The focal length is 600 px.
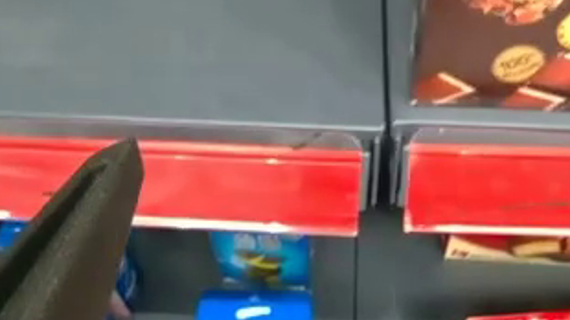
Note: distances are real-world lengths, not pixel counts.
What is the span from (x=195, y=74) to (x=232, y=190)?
0.189 ft

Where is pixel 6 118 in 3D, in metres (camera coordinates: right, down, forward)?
(-0.118, -0.017, 0.268)

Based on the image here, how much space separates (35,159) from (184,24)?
0.314 feet

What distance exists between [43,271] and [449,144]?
19.9 cm

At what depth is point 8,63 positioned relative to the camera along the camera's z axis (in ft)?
0.951

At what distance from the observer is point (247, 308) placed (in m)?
0.509

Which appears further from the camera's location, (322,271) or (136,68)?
(322,271)

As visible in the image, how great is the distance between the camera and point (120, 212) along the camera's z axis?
4.48 inches

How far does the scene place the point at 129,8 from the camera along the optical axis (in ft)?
1.027

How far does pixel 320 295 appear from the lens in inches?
25.50

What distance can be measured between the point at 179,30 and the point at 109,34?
0.110 feet

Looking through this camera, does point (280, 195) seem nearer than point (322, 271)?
Yes

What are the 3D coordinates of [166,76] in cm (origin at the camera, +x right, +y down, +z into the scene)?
(-5.3, -3.8, 28.1)

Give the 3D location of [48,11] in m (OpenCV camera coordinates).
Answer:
(-0.118, -0.074, 0.314)

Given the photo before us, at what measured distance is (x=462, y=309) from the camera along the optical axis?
24.53 inches

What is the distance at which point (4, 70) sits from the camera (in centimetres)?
28.7

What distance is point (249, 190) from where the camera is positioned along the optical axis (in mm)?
266

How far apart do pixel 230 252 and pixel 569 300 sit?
365mm

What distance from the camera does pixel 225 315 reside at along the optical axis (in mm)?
507

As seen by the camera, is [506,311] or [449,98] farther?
[506,311]

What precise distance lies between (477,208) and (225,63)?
13.4 centimetres
